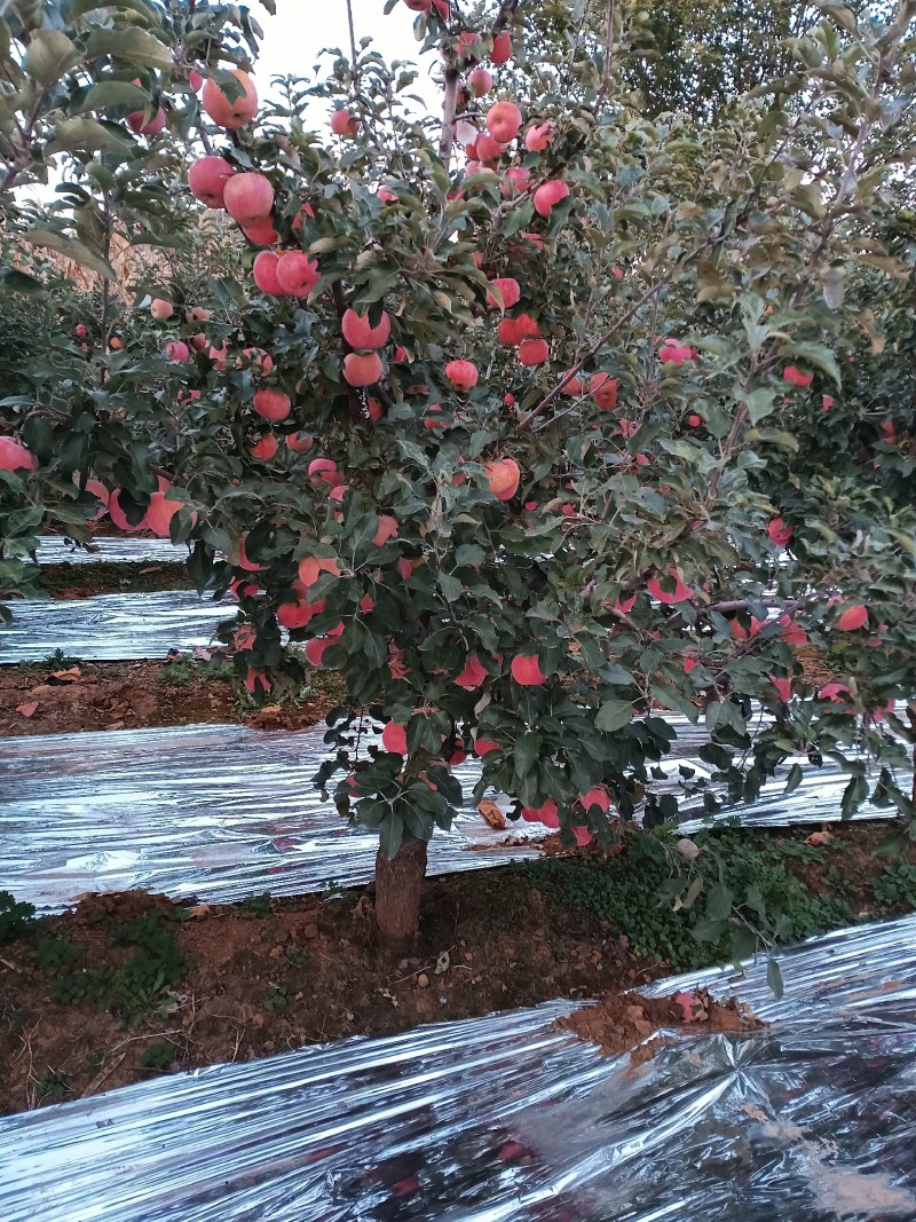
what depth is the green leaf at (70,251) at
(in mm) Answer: ~766 mm
